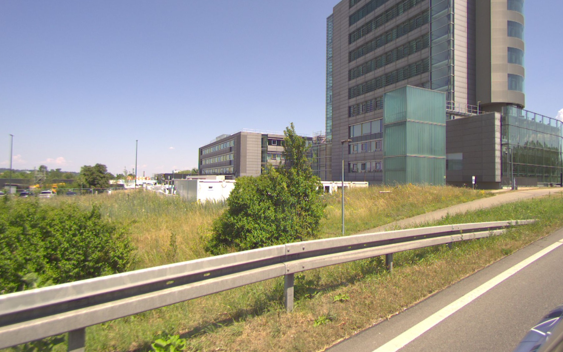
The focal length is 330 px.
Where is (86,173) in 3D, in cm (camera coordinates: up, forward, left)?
(48, 7442, 4472)

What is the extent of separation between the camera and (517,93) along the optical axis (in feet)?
142

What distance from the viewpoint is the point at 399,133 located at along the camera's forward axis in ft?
110

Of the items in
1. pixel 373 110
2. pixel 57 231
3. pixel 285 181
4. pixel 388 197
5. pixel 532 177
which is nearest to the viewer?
pixel 57 231

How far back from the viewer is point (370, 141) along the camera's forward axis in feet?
190

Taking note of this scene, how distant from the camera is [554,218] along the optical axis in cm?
949

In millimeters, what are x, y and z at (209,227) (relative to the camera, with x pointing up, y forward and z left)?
(-2864, 18892, 4174)

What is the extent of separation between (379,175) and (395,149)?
22715 millimetres

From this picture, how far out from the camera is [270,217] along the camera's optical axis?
15623mm

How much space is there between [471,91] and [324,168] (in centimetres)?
3247

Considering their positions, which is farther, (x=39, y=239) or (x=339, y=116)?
(x=339, y=116)

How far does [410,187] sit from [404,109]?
8.36 metres

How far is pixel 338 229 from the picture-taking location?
19094 millimetres

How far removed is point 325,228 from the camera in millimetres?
19649

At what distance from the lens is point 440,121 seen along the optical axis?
3466 centimetres

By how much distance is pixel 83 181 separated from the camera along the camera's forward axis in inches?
2898

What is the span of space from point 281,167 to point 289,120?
233 cm

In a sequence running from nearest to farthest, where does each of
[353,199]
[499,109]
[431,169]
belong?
[353,199] < [431,169] < [499,109]

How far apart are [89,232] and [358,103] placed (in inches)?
2226

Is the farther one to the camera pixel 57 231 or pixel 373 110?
pixel 373 110

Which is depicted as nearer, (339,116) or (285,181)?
(285,181)

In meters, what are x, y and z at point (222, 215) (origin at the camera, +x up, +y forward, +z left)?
(-1.87, 16.01, 2.87)

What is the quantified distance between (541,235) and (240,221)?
10683 mm
